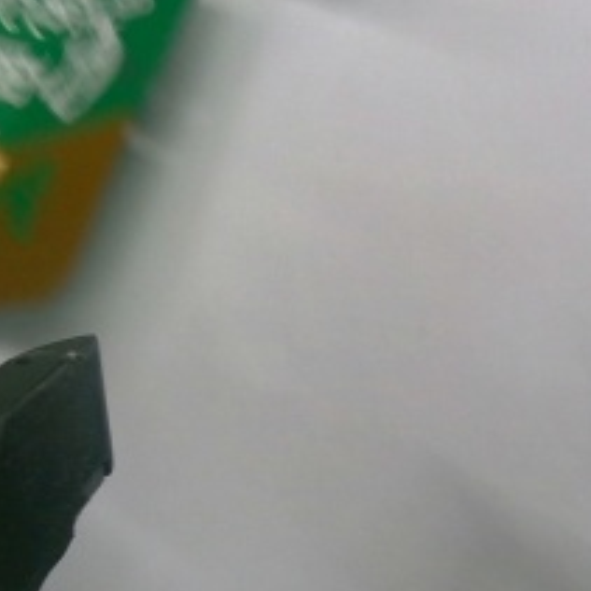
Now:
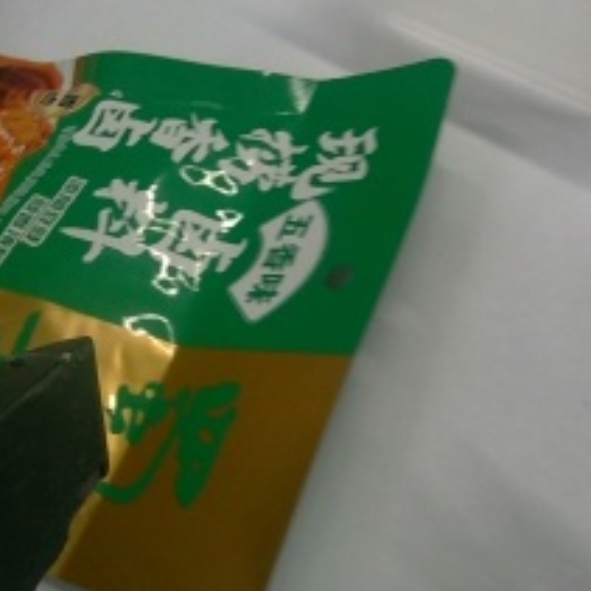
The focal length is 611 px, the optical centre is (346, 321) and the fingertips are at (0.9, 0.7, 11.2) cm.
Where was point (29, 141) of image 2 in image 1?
out of view
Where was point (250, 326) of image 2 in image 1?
[65, 127]
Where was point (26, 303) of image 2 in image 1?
out of view
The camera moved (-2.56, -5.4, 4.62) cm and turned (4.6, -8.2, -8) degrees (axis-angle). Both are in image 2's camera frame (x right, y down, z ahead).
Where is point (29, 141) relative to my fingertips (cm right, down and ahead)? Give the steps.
In image 1: out of view, so can't triangulate
Estimated depth ≈ 20.0 cm
Right of the camera = (x − centre x) × depth / focal length = (29 − 346) × 20.0 / 611 = -10.4 cm
Down from the camera = (y − centre y) × depth / focal length = (141 − 321) × 20.0 / 611 = -5.9 cm
From the fingertips = (right, down, depth) − fingertips = (-10.4, -5.9, 20.0) − (0.9, 0.7, 11.2) = (-11.3, -6.6, 8.8) cm
Between the fingers? no
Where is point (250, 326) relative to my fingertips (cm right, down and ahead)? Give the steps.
In image 1: (65, 127)
Lens distortion: small
Without the rotation = (65, 127) rotated by (-4.6, 8.2, 8) degrees = (194, 159)
Shift in y = 159 − 326 = -167 px
Pixels from centre = 159 − 321 = -162 px
Depth = (focal length × move down − pixels from centre × move ahead) / shift = (611 × (-5.4) − (-162) × 4.62) / (-167) = (-3299.4 − (-748.44)) / (-167) = -2550.96 / (-167) = 15.3 cm
Right of the camera = (x − centre x) × depth / focal length = (250 − 346) × 15.3 / 611 = -2.4 cm
Down from the camera = (y − centre y) × depth / focal length = (326 − 321) × 15.3 / 611 = 0.1 cm
From the fingertips = (right, down, depth) − fingertips = (-2.4, 0.1, 15.3) − (0.9, 0.7, 11.2) = (-3.3, -0.6, 4.1) cm
Between the fingers? no
